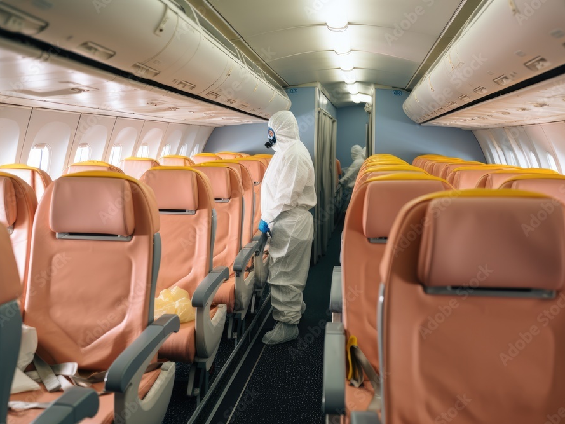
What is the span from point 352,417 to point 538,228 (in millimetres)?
872

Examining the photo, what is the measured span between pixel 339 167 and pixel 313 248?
25.0 feet

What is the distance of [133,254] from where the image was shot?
204 cm

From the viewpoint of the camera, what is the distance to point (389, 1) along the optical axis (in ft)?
12.7

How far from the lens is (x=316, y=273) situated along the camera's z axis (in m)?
6.11

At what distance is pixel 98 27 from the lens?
2.07 metres

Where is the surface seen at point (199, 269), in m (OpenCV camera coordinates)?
(-0.63, 0.44, 2.92)

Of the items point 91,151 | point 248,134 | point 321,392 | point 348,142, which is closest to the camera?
point 321,392

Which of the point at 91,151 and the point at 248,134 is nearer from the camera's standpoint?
the point at 91,151

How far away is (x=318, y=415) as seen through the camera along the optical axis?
2697 mm

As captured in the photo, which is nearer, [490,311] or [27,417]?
[490,311]

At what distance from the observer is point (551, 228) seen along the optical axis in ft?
4.11

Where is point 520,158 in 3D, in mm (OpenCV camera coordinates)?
(4737, -1065, 7800)

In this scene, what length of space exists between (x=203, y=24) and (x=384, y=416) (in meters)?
4.19

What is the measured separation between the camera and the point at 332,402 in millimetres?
1450

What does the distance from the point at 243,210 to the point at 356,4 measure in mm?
2428

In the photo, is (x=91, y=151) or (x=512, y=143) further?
(x=512, y=143)

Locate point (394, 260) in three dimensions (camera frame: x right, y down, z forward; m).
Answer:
(0.40, 0.17, 1.38)

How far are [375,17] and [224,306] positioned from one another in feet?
11.8

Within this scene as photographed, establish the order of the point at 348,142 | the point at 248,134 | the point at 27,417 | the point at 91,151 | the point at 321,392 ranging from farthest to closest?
the point at 348,142
the point at 248,134
the point at 91,151
the point at 321,392
the point at 27,417

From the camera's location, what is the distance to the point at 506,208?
128cm

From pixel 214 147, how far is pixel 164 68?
23.3 feet

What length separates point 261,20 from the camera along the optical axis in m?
4.38
